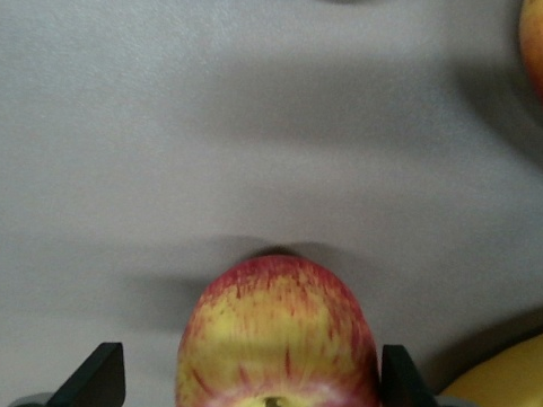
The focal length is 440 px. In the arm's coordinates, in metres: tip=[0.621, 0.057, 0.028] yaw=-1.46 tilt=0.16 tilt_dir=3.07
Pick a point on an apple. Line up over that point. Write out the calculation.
Apple: pixel (278, 375)
Spot straight below the gripper: (252, 368)
Gap right in the image: about 0.011 m
Gap up in the image: about 0.019 m
Image right, in the arm's axes = (cos(yaw), sin(yaw)) = (cos(-1.46), sin(-1.46)) = (0.111, -0.994)
Image up, in the arm's axes = (-sin(yaw), cos(yaw)) = (0.994, 0.111)
Move = gap right * image right + gap up * image up = 0.011 * (0.111, -0.994) + 0.019 * (0.994, 0.111) = (0.020, -0.009) m
Goal = tip + move = (0.621, 0.057) + (0.020, -0.009) = (0.641, 0.048) m
Distance to move = sqrt(0.020^2 + (-0.009)^2) = 0.022 m
Already lined up (within 0.02 m)? 0.022 >= 0.02, so no
